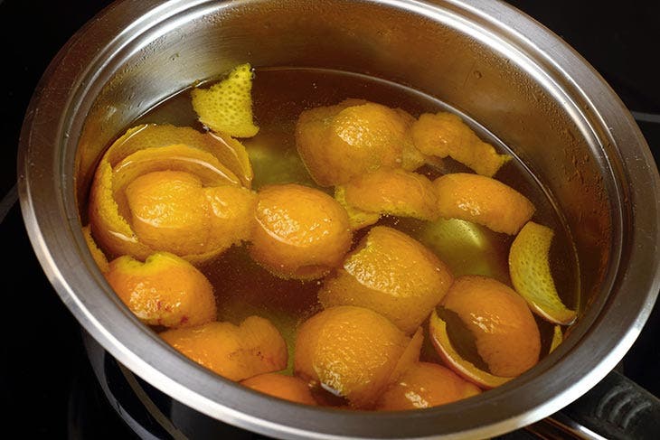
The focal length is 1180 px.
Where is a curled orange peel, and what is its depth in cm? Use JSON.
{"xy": [537, 274], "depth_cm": 44.7}
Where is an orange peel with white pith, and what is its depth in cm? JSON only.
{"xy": [165, 163], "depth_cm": 43.1}
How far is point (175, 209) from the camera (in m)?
0.41
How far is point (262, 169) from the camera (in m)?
0.45
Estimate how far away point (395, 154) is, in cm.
45.8
